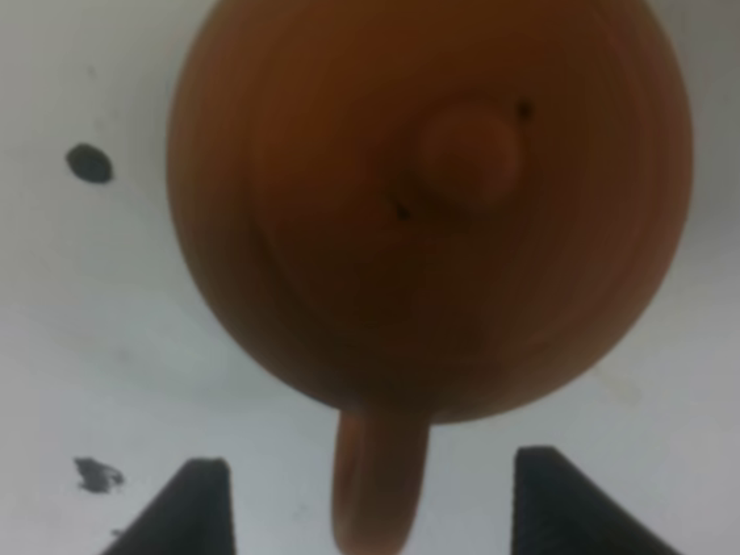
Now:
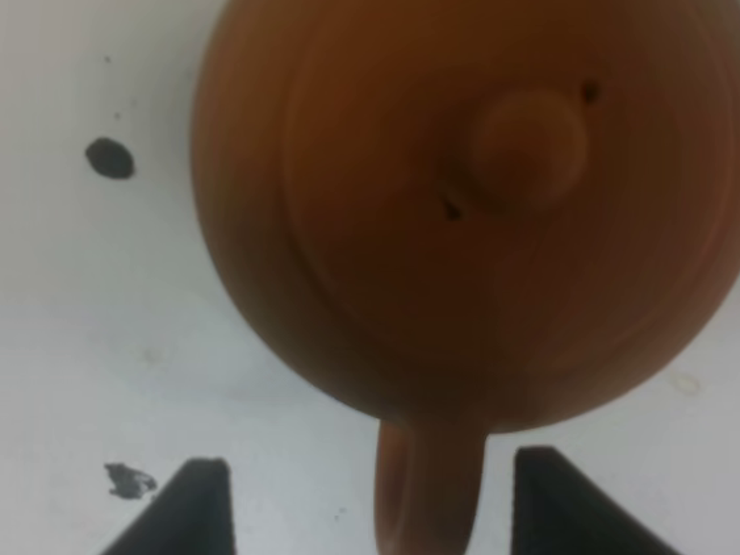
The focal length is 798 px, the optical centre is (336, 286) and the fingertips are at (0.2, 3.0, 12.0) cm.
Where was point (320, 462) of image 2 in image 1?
[286, 458]
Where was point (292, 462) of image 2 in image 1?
[259, 458]
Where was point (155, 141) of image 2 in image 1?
[134, 149]
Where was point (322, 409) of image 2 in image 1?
[289, 407]
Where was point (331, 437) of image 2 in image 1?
[297, 433]
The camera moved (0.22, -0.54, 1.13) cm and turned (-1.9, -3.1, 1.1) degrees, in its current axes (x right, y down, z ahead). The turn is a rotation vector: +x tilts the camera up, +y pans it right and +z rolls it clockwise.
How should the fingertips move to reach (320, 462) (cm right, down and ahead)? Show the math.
In image 1: (286, 458)
Lens distortion: small
With the camera's turn undone = (286, 458) rotated by (1.9, 3.1, -1.1) degrees = (332, 431)
Parallax in y = 431 − 462 = -31 px
Pixels from centre = 431 − 286 = 145 px
Depth = (focal length × move down − pixels from centre × move ahead) / parallax = (798 × (-0.54) − 145 × 1.13) / (-31) = (-430.92 − 163.85) / (-31) = -594.77 / (-31) = 19.2 cm
Right of the camera = (x − centre x) × depth / focal length = (320 − 336) × 19.2 / 798 = -0.4 cm
Down from the camera = (y − centre y) × depth / focal length = (462 − 286) × 19.2 / 798 = 4.2 cm
Offset = (right, down, depth) − fingertips = (-0.4, 4.2, 19.2) − (0.2, 3.0, 12.0) = (-0.6, 1.2, 7.2) cm
Between the fingers? no
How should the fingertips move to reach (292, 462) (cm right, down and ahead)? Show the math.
In image 1: (259, 458)
Lens distortion: small
With the camera's turn undone = (259, 458) rotated by (1.9, 3.1, -1.1) degrees = (306, 431)
Parallax in y = 431 − 462 = -31 px
Pixels from centre = 431 − 286 = 145 px
Depth = (focal length × move down − pixels from centre × move ahead) / parallax = (798 × (-0.54) − 145 × 1.13) / (-31) = (-430.92 − 163.85) / (-31) = -594.77 / (-31) = 19.2 cm
Right of the camera = (x − centre x) × depth / focal length = (292 − 336) × 19.2 / 798 = -1.1 cm
Down from the camera = (y − centre y) × depth / focal length = (462 − 286) × 19.2 / 798 = 4.2 cm
Offset = (right, down, depth) − fingertips = (-1.1, 4.2, 19.2) − (0.2, 3.0, 12.0) = (-1.3, 1.2, 7.2) cm
Between the fingers? no
